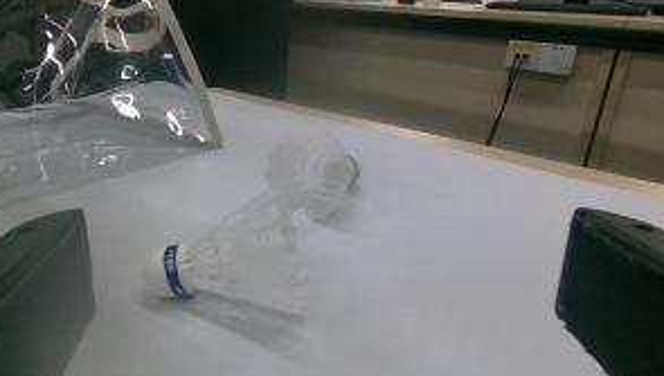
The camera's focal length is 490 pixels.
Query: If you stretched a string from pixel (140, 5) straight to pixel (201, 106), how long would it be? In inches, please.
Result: 4.0 inches
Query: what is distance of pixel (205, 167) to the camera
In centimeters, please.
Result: 41.0 centimeters
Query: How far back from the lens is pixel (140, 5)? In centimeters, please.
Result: 38.8 centimeters
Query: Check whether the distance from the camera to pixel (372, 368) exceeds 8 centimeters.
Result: yep
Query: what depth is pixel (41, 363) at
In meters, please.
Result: 0.064 meters
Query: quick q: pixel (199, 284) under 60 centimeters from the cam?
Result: yep
